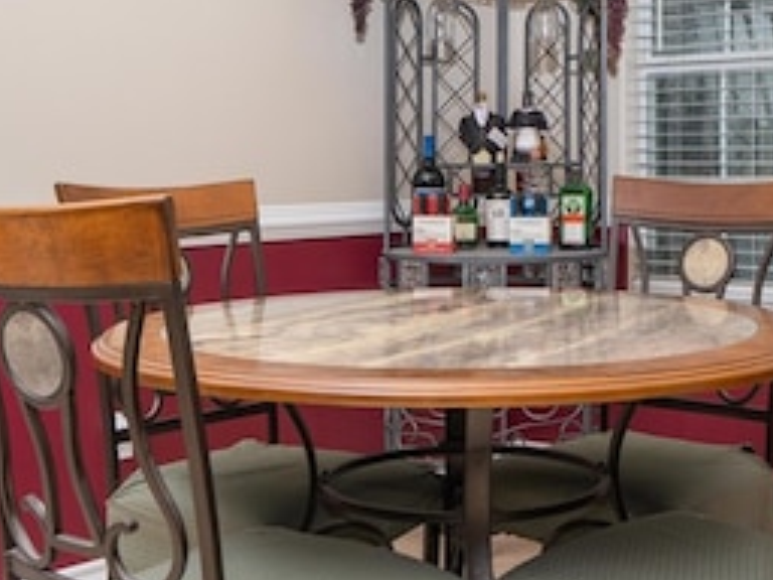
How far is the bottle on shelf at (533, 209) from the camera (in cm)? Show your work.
Endpoints: (531, 175), (531, 253)
Actual size ≈ 21.8 cm
Size in pixels = 253 − 175 = 78 px
Focal length ≈ 1170 px
Distance from the camera = focal length × actual size / size in pixels = 1170 × 21.8 / 78 = 327.0 cm
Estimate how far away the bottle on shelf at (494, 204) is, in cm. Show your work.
Endpoints: (497, 164), (495, 245)
Actual size ≈ 23.1 cm
Size in pixels = √((497 − 495)² + (245 − 164)²) = 81 px
Distance from the camera = focal length × actual size / size in pixels = 1170 × 23.1 / 81 = 333.7 cm
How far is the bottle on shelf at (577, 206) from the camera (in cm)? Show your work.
Endpoints: (575, 164), (575, 249)
Actual size ≈ 24.0 cm
Size in pixels = 249 − 164 = 85 px
Distance from the camera = focal length × actual size / size in pixels = 1170 × 24.0 / 85 = 330.4 cm
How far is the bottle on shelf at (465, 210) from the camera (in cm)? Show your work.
Endpoints: (464, 181), (468, 247)
Actual size ≈ 18.5 cm
Size in pixels = √((468 − 464)² + (247 − 181)²) = 66 px
Distance from the camera = focal length × actual size / size in pixels = 1170 × 18.5 / 66 = 328.0 cm
